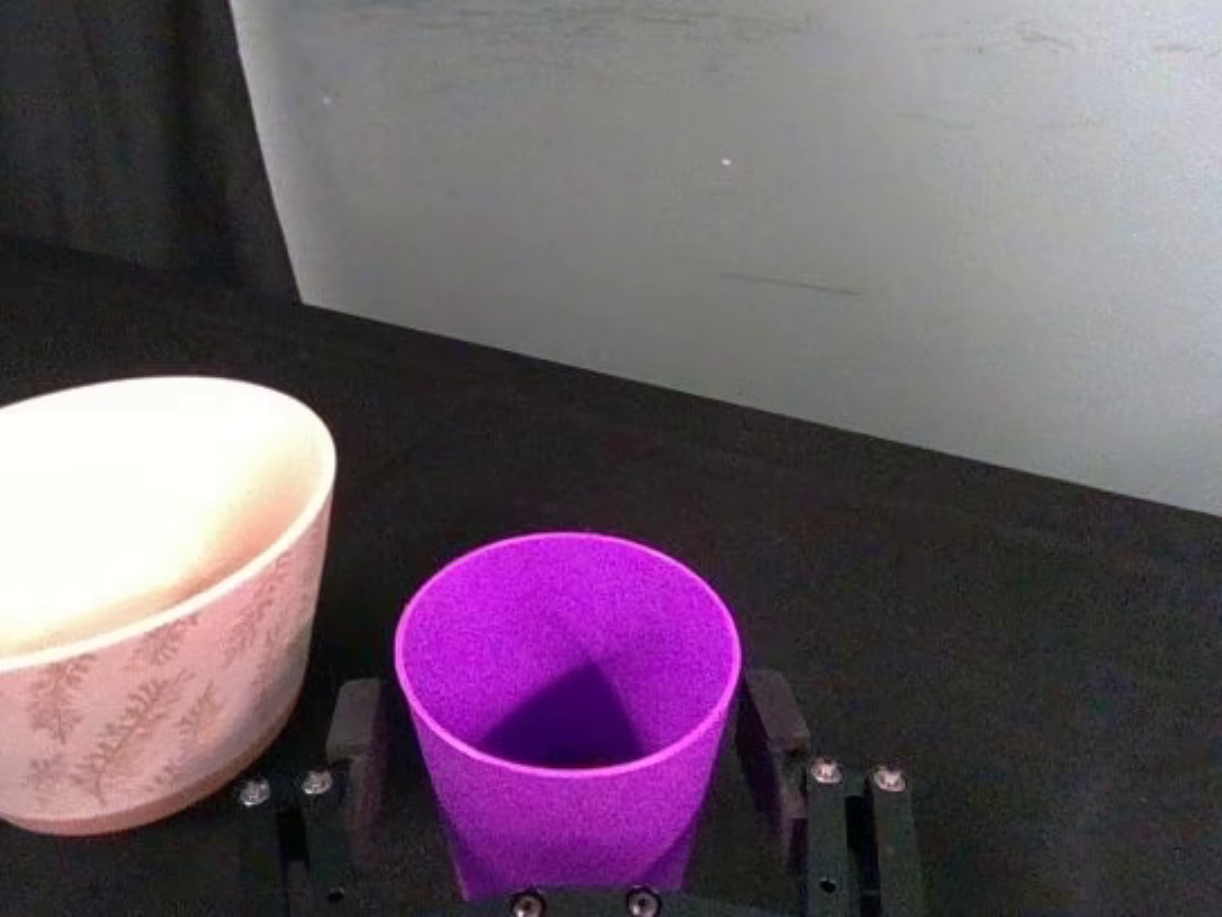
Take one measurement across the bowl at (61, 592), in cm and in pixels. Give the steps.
Real size ≈ 12.9 cm
Edge pixels: (59, 392), (59, 832)
Size in pixels = 832 - 392 = 440 px
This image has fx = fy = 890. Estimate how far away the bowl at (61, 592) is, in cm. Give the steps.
Depth = focal length * real size / size in pixels = 890 * 12.9 / 440 = 26.1 cm
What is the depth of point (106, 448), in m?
0.287
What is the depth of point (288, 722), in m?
0.264
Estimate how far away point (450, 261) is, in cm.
86.3
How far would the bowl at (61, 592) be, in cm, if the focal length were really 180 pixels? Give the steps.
Depth = focal length * real size / size in pixels = 180 * 12.9 / 440 = 5.3 cm
